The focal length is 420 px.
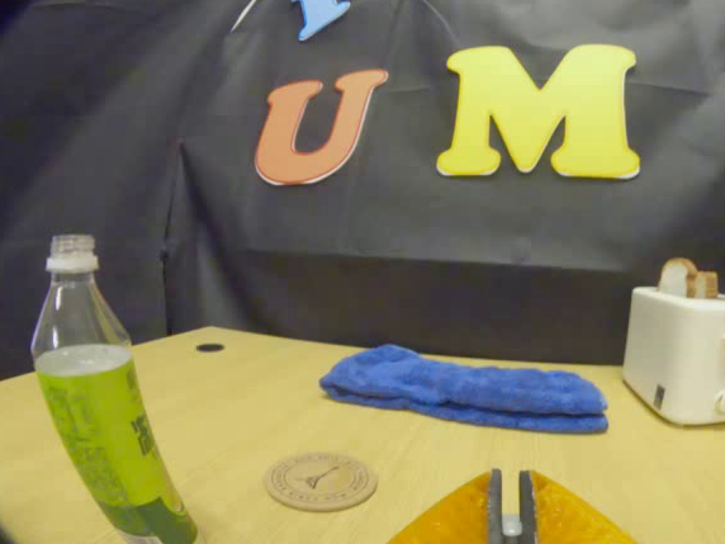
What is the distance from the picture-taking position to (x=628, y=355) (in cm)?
48.3

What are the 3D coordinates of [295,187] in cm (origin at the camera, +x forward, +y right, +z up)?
(86.8, -15.6, 20.6)

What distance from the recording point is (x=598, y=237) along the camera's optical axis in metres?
0.561

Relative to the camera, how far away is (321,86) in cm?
88.9

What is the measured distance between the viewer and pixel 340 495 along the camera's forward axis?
0.880ft

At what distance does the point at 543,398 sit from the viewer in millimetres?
378

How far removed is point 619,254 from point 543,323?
7.26 inches

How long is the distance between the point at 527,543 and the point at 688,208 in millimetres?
646

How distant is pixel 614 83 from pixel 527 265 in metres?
0.420

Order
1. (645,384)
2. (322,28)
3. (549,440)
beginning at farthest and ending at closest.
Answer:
(322,28) → (645,384) → (549,440)

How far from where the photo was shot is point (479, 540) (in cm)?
8.4

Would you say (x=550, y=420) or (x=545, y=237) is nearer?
(x=550, y=420)

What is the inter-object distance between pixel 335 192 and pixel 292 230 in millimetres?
130

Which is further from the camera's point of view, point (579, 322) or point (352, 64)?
point (352, 64)

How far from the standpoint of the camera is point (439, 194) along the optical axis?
27.74 inches

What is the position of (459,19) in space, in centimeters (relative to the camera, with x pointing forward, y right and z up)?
(72.5, 14.5, 63.9)

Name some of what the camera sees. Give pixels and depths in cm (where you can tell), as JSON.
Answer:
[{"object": "toaster", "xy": [695, 353], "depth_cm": 30.6}, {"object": "coaster", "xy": [321, 481], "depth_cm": 29.2}, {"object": "towel", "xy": [465, 391], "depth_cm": 42.5}, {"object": "water bottle", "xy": [102, 403]}]

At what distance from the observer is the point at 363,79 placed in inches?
32.67
